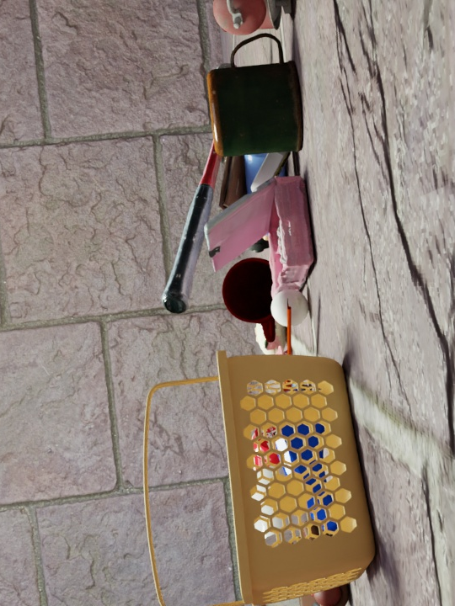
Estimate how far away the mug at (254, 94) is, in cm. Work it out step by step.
Edges: (260, 33), (260, 154)
True size ≈ 11.4 cm
Size in pixels = 154 - 33 = 121 px
Focal length ≈ 770 px
Distance from the camera = focal length * true size / size in pixels = 770 * 11.4 / 121 = 72.5 cm
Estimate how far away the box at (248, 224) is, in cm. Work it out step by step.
Edges: (275, 177), (275, 293)
True size ≈ 12.5 cm
Size in pixels = 293 - 177 = 116 px
Distance from the camera = focal length * true size / size in pixels = 770 * 12.5 / 116 = 83.0 cm
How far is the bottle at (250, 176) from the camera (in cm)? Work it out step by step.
Edges: (266, 154), (266, 246)
True size ≈ 11.2 cm
Size in pixels = 246 - 154 = 92 px
Distance from the camera = focal length * true size / size in pixels = 770 * 11.2 / 92 = 93.7 cm
